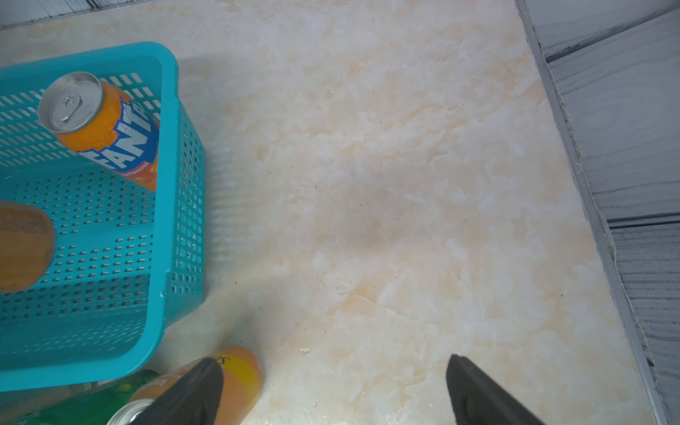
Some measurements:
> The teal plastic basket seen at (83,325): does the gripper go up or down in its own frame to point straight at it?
down
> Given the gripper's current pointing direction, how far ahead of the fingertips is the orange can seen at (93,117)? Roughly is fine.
14 cm
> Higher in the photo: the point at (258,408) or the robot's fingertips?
the robot's fingertips
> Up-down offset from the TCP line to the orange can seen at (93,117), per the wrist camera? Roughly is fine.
up: 8 cm
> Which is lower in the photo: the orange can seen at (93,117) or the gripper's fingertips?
the gripper's fingertips
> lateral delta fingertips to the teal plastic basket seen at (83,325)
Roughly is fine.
left: 27 cm
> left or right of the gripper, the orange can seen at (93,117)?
left
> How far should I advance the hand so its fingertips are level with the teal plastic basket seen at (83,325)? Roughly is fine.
12 cm
